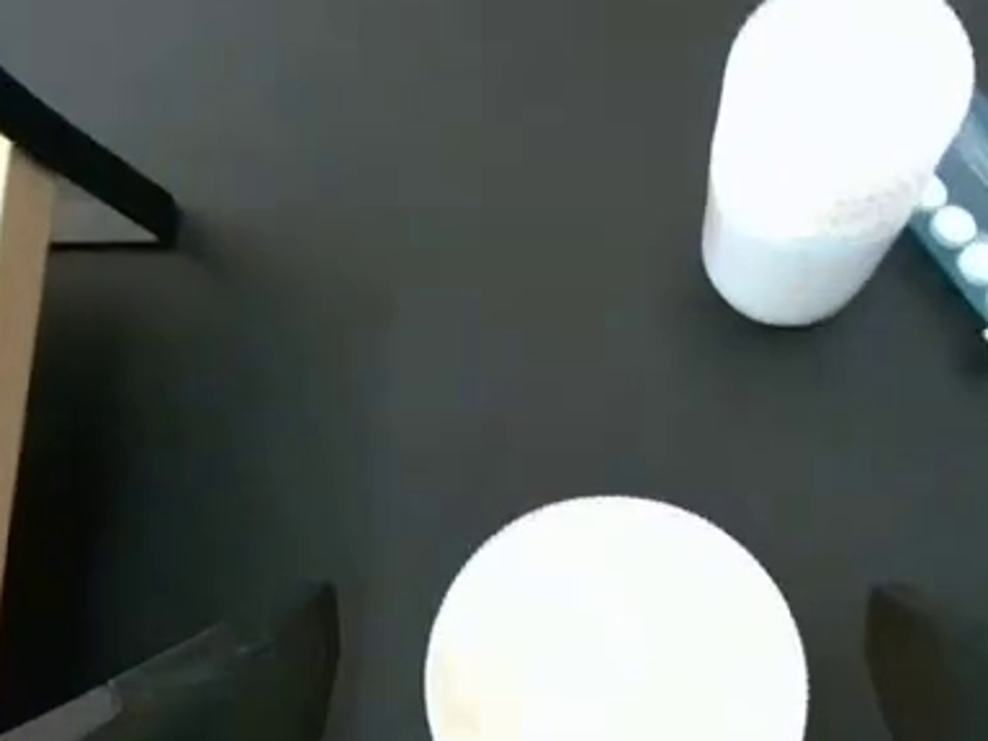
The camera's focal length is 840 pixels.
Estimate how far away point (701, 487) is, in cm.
16.8
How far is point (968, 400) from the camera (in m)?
0.16
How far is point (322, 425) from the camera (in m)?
0.18
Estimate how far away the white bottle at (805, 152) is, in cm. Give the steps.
Actual size ≈ 3.0 cm
Edge pixels: (714, 136), (931, 176)
Size in the image = sqrt((931 - 714)^2 + (176 - 136)^2) = 221 px
Distance = focal length * actual size / size in the image = 840 * 3.0 / 221 = 11.4 cm
